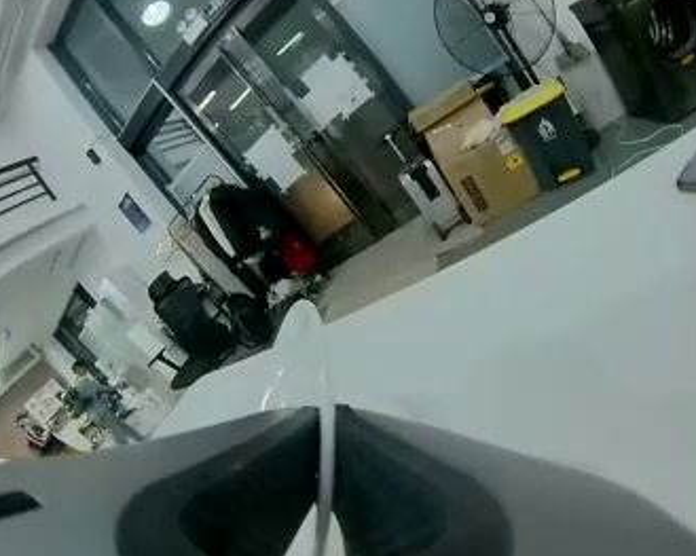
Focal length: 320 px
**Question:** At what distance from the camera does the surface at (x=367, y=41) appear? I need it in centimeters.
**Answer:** 218.1 centimeters

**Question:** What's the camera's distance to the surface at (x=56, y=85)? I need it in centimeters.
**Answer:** 240.4 centimeters

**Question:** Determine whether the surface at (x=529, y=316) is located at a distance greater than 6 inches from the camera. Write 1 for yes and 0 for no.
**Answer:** 1

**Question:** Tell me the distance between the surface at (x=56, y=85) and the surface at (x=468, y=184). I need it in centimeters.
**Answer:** 437.2 centimeters

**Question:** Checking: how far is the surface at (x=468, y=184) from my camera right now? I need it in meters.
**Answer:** 1.853 meters

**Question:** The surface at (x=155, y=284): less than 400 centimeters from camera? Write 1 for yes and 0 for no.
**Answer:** 1

